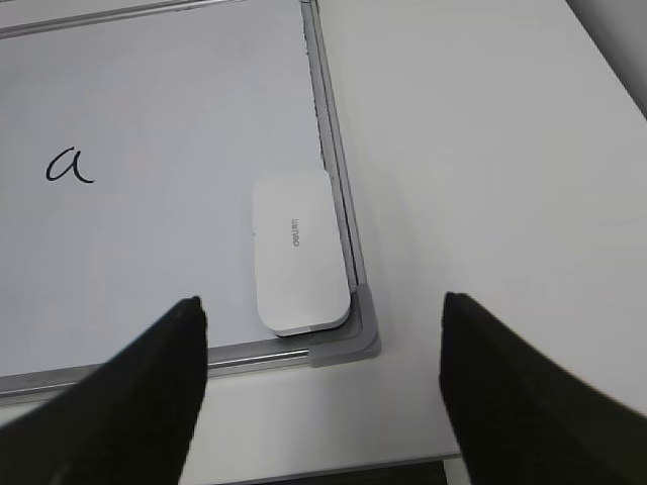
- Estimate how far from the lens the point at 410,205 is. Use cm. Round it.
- Approximately 38 centimetres
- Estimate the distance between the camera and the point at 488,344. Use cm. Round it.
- Approximately 9 centimetres
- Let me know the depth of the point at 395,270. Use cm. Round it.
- Approximately 35 centimetres
